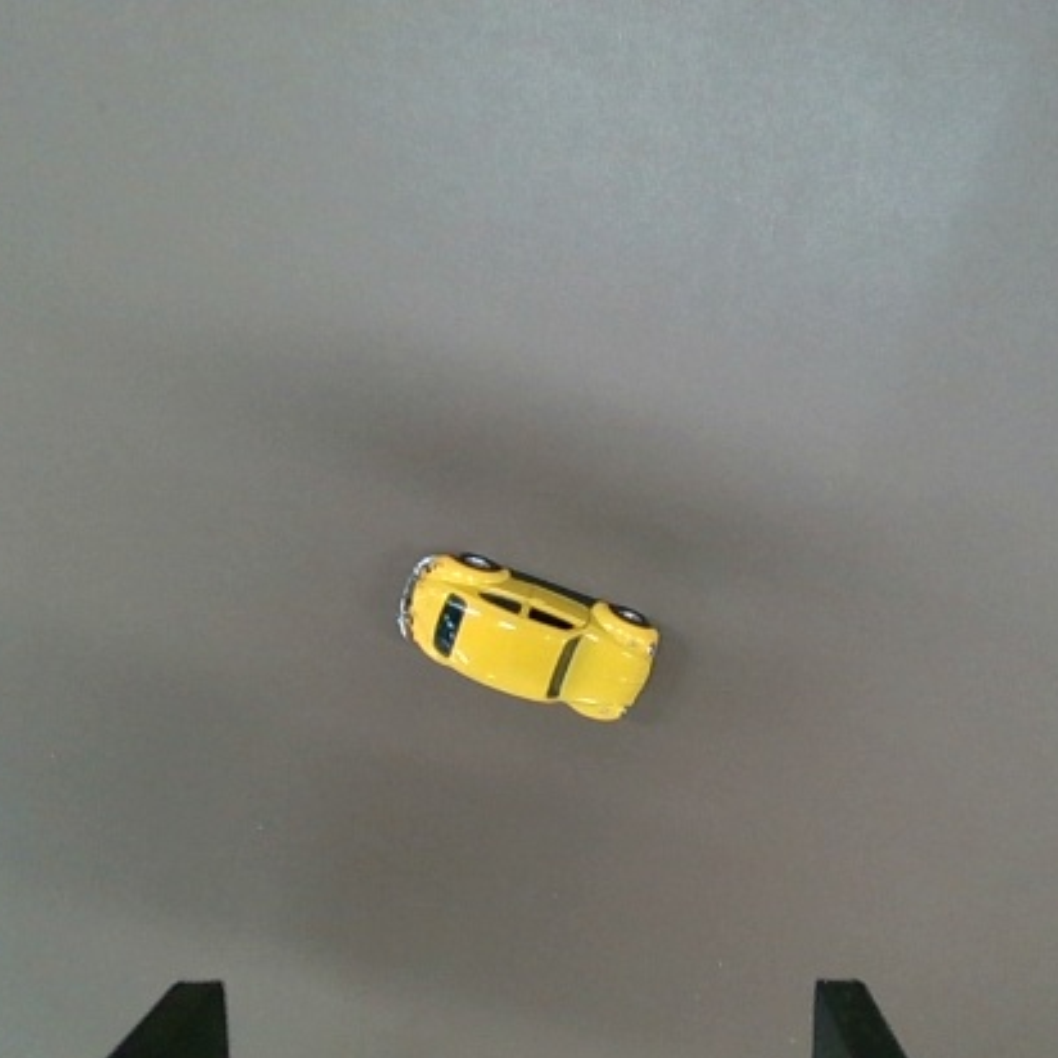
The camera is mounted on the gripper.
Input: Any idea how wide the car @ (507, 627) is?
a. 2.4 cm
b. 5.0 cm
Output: b. 5.0 cm
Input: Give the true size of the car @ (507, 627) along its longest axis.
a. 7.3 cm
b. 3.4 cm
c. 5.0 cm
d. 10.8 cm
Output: d. 10.8 cm
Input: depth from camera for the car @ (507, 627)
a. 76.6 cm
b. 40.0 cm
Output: b. 40.0 cm
